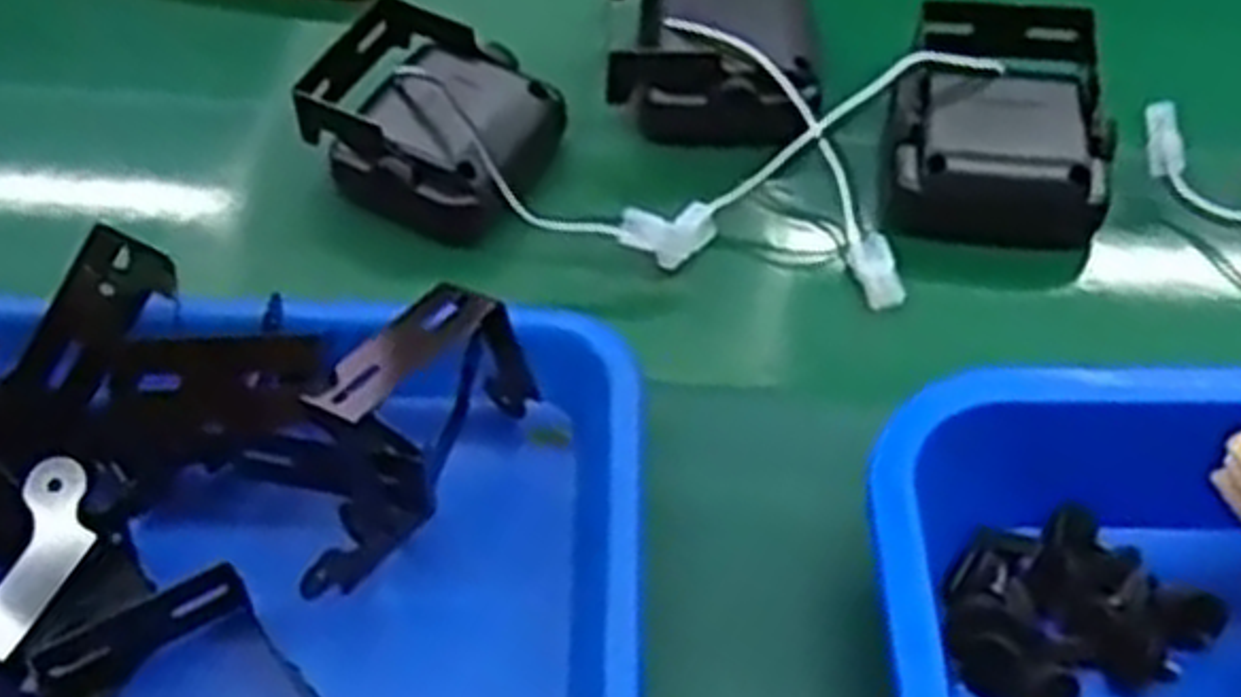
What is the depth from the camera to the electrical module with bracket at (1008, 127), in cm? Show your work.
Edges: (994, 2), (994, 246)
Real size across the view ~ 8.6 cm
Size in the image = 246 - 2 = 244 px
Focal length ~ 1510 px
Distance = focal length * real size / size in the image = 1510 * 8.6 / 244 = 53.2 cm
